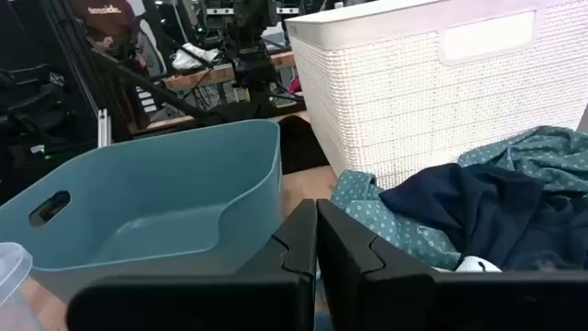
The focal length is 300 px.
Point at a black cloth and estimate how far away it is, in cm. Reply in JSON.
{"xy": [513, 224], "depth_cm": 23.4}
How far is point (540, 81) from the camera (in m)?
0.290
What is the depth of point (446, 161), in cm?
32.5
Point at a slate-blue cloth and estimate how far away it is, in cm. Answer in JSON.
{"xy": [421, 240], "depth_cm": 23.2}
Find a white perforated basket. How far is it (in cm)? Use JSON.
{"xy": [434, 76], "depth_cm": 27.3}
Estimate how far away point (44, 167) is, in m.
0.746
